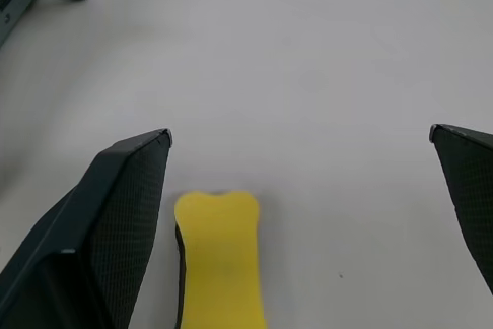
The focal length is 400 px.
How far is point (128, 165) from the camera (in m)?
0.074
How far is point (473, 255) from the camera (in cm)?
8.4
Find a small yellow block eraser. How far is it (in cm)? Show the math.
Pixel: (221, 315)
Opposite edges: (185, 270), (258, 268)
Size in the image = √((258 - 185)² + (270 - 268)²) = 73 px
Actual size ≈ 2.8 cm
Distance = focal length · actual size / size in the image = 400 · 2.8 / 73 = 15.3 cm
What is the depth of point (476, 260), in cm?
8.4
